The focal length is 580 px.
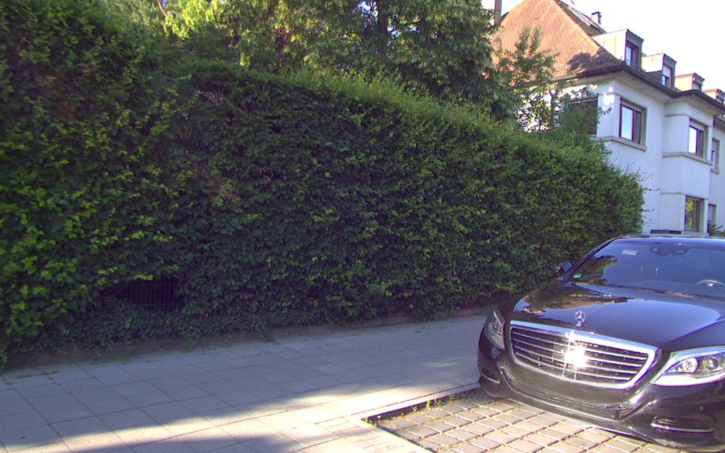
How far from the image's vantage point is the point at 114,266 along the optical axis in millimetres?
5169

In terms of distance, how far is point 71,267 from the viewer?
4.88 meters

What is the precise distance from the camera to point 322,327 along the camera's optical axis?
728 centimetres

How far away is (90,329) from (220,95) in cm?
253

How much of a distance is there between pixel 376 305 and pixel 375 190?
1.57m

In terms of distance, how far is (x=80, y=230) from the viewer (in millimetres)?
4868

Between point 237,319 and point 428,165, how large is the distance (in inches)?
129

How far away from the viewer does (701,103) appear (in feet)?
79.2

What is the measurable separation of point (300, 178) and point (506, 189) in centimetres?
415

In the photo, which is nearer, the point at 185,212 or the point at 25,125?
the point at 25,125

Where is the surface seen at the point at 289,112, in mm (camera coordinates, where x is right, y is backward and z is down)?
(-819, -6410, -1214)

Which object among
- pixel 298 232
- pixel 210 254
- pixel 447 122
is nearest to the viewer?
pixel 210 254

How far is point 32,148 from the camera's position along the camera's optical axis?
4.71 meters

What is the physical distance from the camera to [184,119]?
18.9 feet

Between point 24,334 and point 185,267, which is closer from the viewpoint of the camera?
point 24,334

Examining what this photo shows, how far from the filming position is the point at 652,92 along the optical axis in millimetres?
22498

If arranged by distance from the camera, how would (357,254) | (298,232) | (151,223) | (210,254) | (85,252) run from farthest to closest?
(357,254)
(298,232)
(210,254)
(151,223)
(85,252)

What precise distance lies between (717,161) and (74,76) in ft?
102

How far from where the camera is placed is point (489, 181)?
9.13 meters

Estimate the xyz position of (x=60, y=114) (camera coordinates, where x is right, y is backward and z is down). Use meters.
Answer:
(-2.55, -4.78, -0.91)

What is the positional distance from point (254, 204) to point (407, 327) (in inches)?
110

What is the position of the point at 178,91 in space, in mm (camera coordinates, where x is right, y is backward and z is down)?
(-1819, -5638, -1280)

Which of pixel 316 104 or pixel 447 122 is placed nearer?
pixel 316 104
